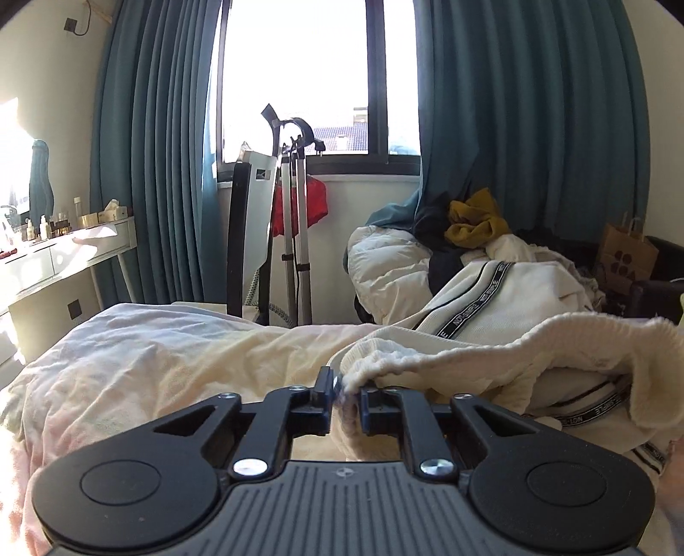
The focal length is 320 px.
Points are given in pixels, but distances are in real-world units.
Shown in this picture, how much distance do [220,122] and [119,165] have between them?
628mm

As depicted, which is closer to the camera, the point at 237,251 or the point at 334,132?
the point at 237,251

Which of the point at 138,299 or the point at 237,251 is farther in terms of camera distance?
the point at 138,299

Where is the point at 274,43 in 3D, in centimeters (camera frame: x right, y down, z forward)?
(-37.2, -135.6, 127.5)

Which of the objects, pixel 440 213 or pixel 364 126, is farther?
pixel 364 126

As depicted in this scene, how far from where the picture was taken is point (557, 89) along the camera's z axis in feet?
3.306

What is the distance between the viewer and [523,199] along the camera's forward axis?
125.2 cm

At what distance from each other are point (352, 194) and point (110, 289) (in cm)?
153.2

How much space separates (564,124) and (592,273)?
29.11 inches

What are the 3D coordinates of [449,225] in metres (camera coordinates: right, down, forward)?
(0.366, -0.248, 1.043)

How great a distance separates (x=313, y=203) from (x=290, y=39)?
98.0cm

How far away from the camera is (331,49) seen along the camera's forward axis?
128.3 cm

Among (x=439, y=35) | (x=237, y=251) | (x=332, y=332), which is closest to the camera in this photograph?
(x=332, y=332)

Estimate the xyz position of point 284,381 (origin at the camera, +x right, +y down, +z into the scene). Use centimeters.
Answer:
(-6.5, 9.2, 33.2)

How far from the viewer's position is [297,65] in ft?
4.350

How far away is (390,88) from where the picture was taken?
4.329 feet

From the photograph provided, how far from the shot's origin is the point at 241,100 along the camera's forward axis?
139.8cm

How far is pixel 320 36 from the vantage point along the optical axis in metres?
1.255

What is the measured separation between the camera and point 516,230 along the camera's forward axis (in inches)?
51.04

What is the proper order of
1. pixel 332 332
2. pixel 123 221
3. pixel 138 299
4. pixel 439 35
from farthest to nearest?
1. pixel 138 299
2. pixel 123 221
3. pixel 439 35
4. pixel 332 332

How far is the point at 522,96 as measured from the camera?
1073mm

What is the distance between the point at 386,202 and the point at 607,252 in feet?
3.559

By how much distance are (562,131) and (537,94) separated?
8.46 inches
